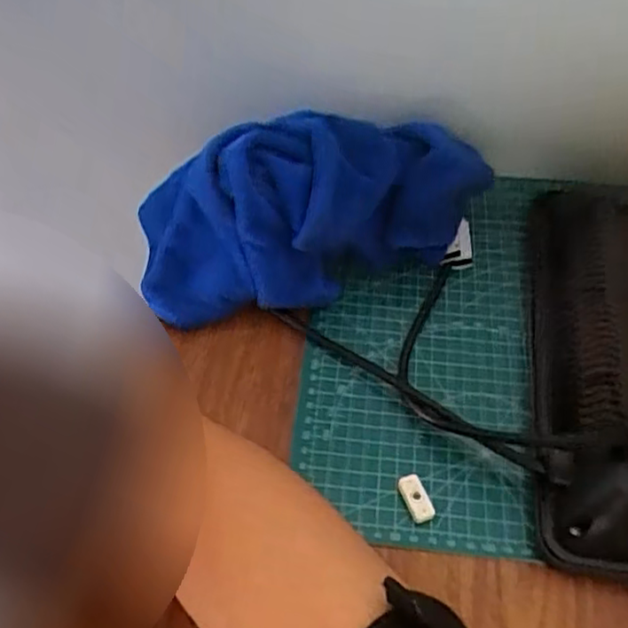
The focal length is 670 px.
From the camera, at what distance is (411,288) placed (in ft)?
1.535

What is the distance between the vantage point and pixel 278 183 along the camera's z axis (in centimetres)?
42.6

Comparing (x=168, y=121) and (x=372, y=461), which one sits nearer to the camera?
(x=372, y=461)

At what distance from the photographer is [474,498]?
38.0cm

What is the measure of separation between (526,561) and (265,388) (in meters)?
0.179

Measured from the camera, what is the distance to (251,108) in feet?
2.197

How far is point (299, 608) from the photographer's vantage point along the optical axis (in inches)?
9.81

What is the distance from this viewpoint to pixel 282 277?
1.415 feet

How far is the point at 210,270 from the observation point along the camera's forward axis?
1.498ft

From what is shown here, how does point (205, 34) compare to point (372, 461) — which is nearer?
point (372, 461)

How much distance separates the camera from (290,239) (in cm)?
42.6

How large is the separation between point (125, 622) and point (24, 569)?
6.1 cm

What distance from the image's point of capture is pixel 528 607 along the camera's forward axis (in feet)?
1.135

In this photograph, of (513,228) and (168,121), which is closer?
(513,228)

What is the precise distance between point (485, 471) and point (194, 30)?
1.706 feet

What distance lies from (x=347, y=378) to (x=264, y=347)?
57 mm

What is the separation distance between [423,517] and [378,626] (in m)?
0.132

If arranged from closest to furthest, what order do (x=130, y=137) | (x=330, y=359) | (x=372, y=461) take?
1. (x=372, y=461)
2. (x=330, y=359)
3. (x=130, y=137)

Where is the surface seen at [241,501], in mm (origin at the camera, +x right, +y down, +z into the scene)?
(-31, 79, 283)

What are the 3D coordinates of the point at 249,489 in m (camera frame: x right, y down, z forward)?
(-0.028, 0.075, 0.288)

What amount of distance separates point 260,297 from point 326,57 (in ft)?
0.549

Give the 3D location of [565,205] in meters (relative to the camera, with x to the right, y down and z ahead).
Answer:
(0.189, -0.082, 0.503)

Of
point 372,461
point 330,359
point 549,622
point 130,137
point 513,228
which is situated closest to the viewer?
point 549,622
